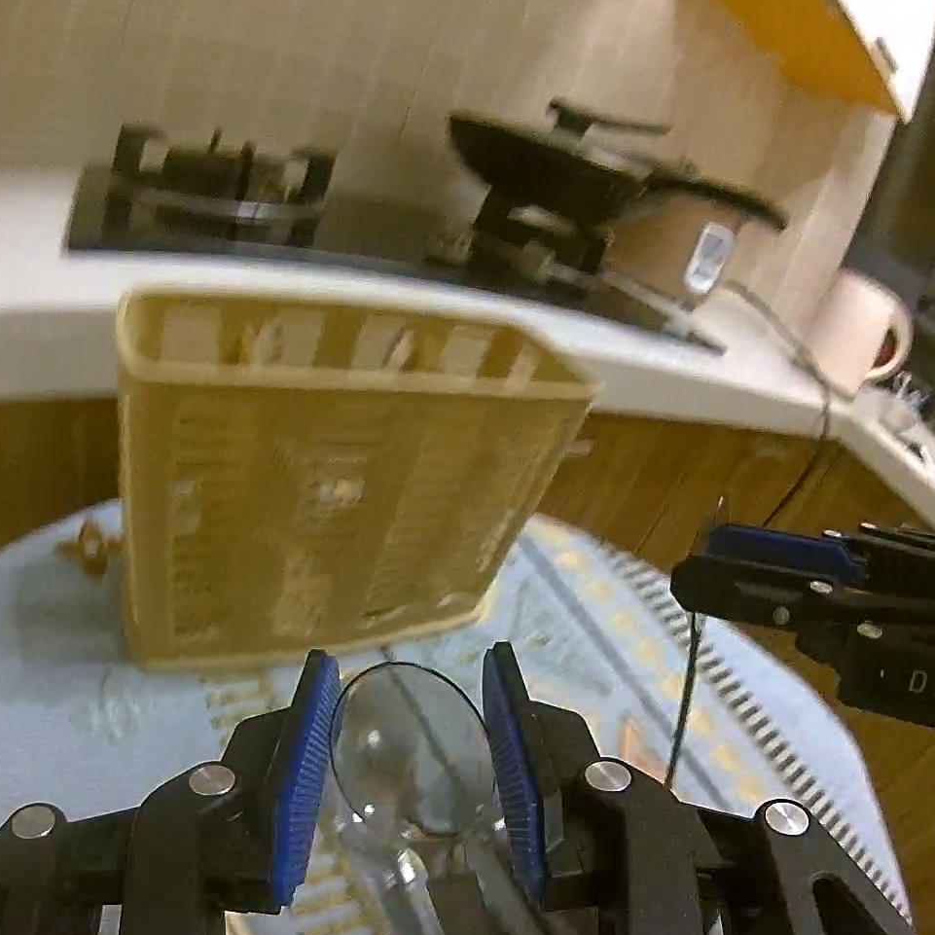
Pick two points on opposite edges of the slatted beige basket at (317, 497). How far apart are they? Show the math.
Real span ≈ 15.7 cm
Opposite edges: (358, 302), (358, 647)
Apparent span = 647 - 302 = 345 px
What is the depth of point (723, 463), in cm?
69.6
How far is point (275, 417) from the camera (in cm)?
17.7
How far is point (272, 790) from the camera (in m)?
0.080
